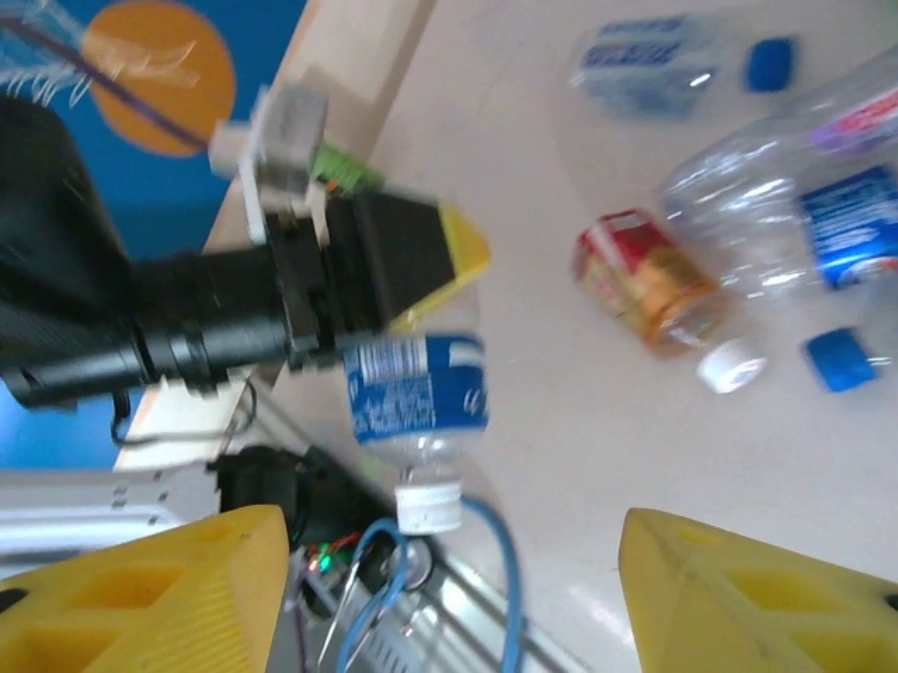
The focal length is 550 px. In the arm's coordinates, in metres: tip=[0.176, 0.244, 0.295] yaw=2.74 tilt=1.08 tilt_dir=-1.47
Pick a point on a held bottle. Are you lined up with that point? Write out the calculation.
Held bottle: at (416, 393)
Where the gripper would land if lowered straight down: (813, 563)
Gap right in the image ≈ -0.100 m
Gap up in the image ≈ 0.066 m
Image right, in the arm's axes = (cos(yaw), sin(yaw)) = (cos(2.74), sin(2.74)) = (-0.920, 0.391)
Image up, in the arm's axes = (-sin(yaw), cos(yaw)) = (-0.391, -0.920)
Move = gap right × image right + gap up × image up = -0.100 × (-0.920, 0.391) + 0.066 × (-0.391, -0.920) = (0.066, -0.100) m
Target = tip + move = (0.176, 0.244) + (0.066, -0.100) = (0.242, 0.144) m
Length of the move = √(0.066² + (-0.100)²) = 0.120 m
Lined up (within 0.02 m)? 0.120 ≥ 0.02, so no
